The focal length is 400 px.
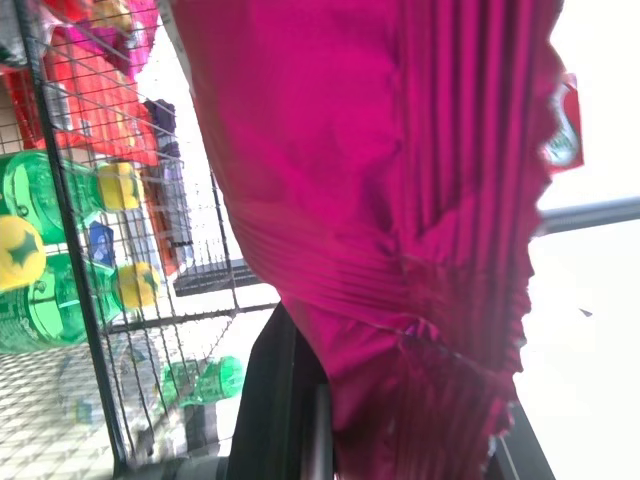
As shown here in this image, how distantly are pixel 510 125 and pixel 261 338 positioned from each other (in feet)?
0.172

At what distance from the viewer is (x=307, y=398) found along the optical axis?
6.8cm

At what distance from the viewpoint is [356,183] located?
0.067 m

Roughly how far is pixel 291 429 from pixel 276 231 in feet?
0.107

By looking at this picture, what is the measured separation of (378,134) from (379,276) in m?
0.024

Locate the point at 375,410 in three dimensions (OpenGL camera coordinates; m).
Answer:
(0.011, -0.032, -0.072)

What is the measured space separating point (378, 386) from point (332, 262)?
25mm

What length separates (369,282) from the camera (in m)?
0.068

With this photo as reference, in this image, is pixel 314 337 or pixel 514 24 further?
pixel 314 337

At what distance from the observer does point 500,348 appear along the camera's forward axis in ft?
0.201

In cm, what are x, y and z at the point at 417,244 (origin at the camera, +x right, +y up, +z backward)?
(1.7, -0.1, -6.5)

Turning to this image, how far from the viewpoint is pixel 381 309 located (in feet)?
0.228

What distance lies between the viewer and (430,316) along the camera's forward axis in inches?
2.63

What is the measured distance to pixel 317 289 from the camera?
70 millimetres

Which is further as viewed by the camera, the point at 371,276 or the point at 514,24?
the point at 371,276

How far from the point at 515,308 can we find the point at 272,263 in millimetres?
40

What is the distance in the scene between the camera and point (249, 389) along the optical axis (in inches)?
2.61

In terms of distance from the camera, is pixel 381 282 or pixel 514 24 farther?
pixel 381 282

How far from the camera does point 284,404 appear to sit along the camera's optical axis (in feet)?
0.209

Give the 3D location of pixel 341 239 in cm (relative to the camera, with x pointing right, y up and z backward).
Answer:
(0.4, 0.0, -6.6)
